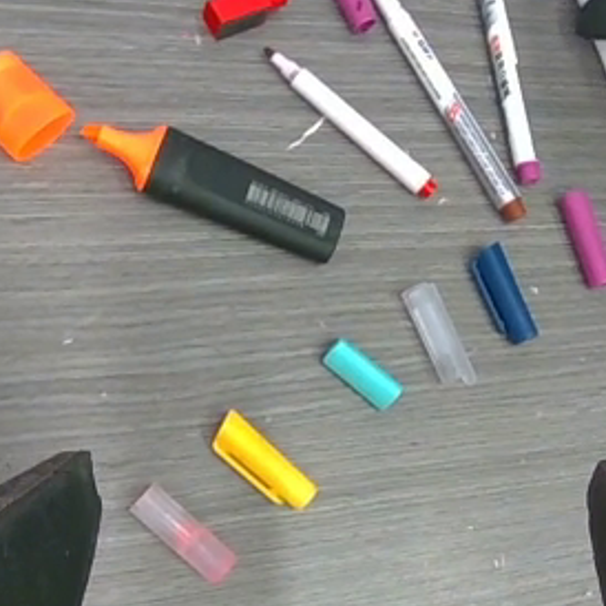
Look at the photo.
Planning a pinch grasp on the orange-black marker at (173, 169): how wide is it? Answer in a sentence. To grasp the orange-black marker at (173, 169), the gripper must open about 1.0in.
The orange cap at (3, 91) — depth? Answer in a sentence. Seen from the camera, the orange cap at (3, 91) lies at a depth of 11.6in.
The orange-black marker at (173, 169) — how long is it? Answer in a sentence. The true length of the orange-black marker at (173, 169), not its pixel size, is 3.9in.
